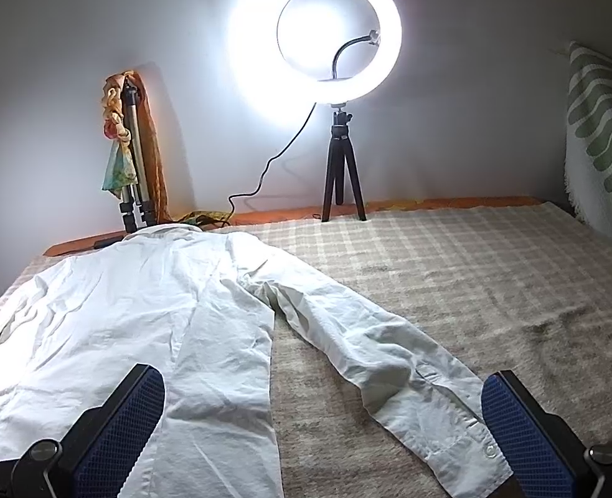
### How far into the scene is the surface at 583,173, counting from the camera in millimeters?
It's roughly 709 mm from the lens.

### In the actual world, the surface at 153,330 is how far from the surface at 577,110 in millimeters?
966 mm or so.

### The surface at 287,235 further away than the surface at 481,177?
No

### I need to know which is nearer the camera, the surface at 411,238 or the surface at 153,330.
That would be the surface at 153,330.

